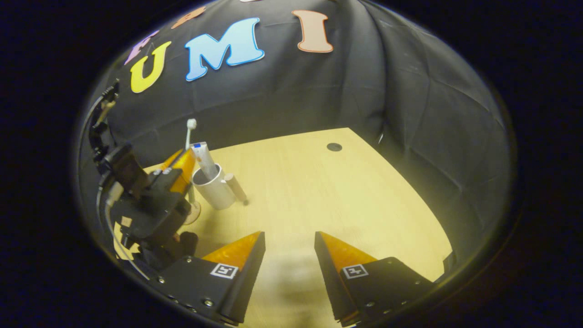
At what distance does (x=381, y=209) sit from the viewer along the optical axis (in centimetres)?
26.0

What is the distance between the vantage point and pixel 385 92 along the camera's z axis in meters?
0.445

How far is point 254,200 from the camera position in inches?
12.91

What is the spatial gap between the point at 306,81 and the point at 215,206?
21.52 inches

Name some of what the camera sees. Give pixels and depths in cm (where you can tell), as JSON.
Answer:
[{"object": "round coaster", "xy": [194, 213], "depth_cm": 29.4}, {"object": "toothpaste", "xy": [204, 159], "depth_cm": 24.7}, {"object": "toothbrush", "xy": [188, 136]}, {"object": "white cup", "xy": [213, 191], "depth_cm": 26.5}, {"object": "wooden table", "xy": [346, 200], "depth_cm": 29.5}, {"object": "brown handle", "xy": [236, 187], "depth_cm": 25.2}]

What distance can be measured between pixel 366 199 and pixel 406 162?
14.29 inches

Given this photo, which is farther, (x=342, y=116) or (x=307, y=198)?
(x=342, y=116)

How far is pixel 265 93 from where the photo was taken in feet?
1.509

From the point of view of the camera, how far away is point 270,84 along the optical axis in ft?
1.445

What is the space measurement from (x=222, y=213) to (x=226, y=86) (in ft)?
1.573

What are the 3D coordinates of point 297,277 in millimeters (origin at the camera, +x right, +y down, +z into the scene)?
(8, 213, 181)

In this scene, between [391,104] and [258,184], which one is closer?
[258,184]

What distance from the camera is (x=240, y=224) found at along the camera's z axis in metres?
0.281

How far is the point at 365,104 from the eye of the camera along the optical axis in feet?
1.691

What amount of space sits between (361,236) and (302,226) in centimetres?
12.0

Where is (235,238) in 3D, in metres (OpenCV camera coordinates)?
(-0.119, 0.166, 0.254)

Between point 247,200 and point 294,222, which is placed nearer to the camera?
point 294,222

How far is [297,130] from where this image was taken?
0.583 metres
